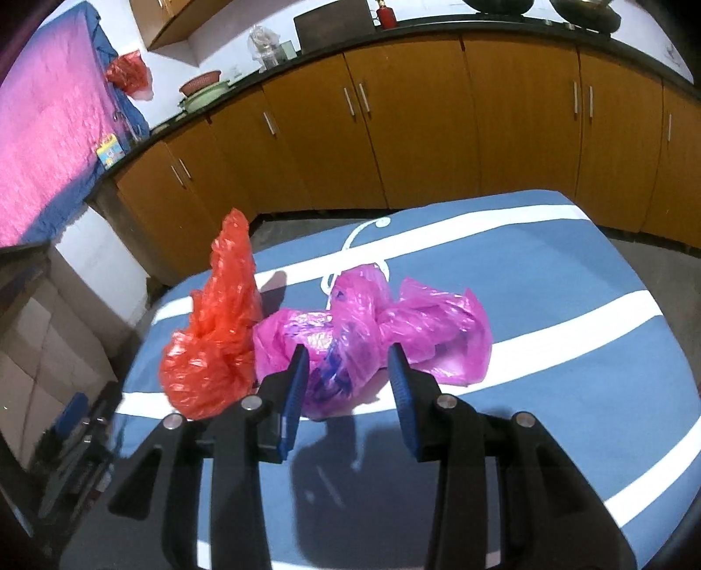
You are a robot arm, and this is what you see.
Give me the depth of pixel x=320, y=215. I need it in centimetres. 133.8 centimetres.
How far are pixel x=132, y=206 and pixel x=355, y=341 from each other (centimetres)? 116.3 centimetres.
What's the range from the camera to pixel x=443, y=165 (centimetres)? 84.4 centimetres.
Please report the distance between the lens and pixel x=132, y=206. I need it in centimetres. 79.7 centimetres.
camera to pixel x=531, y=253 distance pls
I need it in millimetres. 190 millimetres.
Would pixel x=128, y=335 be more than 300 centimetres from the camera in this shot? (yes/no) No.
